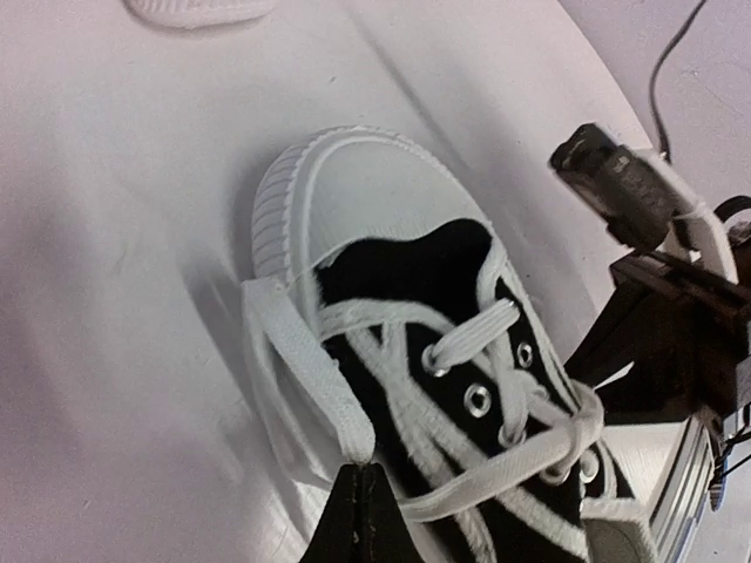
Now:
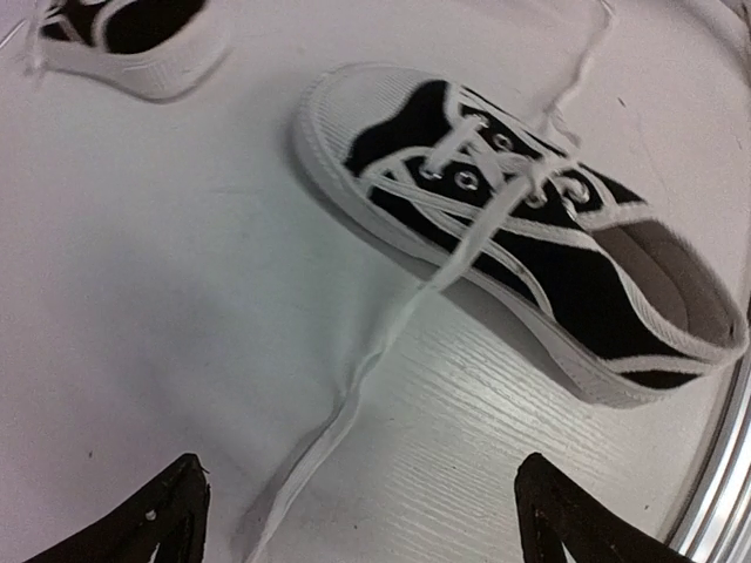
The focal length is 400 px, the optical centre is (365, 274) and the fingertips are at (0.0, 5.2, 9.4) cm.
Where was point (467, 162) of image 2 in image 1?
[487, 372]
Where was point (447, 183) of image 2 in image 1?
[451, 391]
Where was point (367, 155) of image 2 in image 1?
[355, 277]
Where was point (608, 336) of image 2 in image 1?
out of view
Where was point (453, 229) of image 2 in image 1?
[428, 463]
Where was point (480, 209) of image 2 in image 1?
[481, 454]
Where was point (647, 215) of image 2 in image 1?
[634, 515]
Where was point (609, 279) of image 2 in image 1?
out of view
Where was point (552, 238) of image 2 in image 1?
[549, 532]
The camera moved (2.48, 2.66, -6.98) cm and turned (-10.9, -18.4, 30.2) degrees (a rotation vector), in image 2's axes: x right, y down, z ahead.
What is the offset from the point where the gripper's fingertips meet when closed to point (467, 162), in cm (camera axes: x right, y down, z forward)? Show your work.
In image 1: (487, 372)
Lens distortion: small
With the camera's turn undone = (487, 372) rotated by (10.9, 18.4, -30.2) degrees = (660, 184)
Parallax in x = 660 - 467 = 193 px
Pixels from centre = 660 - 365 = 295 px
Depth = (focal length * move right - pixels from centre * move ahead) / parallax = (400 * 2.48 - 295 * (-6.98)) / 193 = (992 - (-2059.1)) / 193 = 3051.1 / 193 = 15.8 cm
Right of the camera: about 4.2 cm
Down from the camera: about -4.6 cm
From the fingertips = (right, down, depth) - fingertips = (4.2, -4.6, 15.8) - (0.0, 5.2, 9.4) = (4.2, -9.8, 6.4) cm
Is that point where the fingertips would close? no
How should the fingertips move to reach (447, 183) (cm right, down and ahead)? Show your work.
In image 1: (451, 391)
Lens distortion: small
With the camera's turn undone = (451, 391) rotated by (10.9, 18.4, -30.2) degrees = (626, 224)
Parallax in x = 626 - 447 = 179 px
Pixels from centre = 626 - 365 = 261 px
Depth = (focal length * move right - pixels from centre * move ahead) / parallax = (400 * 2.48 - 261 * (-6.98)) / 179 = (992 - (-1821.78)) / 179 = 2813.78 / 179 = 15.7 cm
Right of the camera: about 3.3 cm
Down from the camera: about -3.7 cm
From the fingertips = (right, down, depth) - fingertips = (3.3, -3.7, 15.7) - (0.0, 5.2, 9.4) = (3.3, -8.9, 6.3) cm
Is that point where the fingertips would close? no
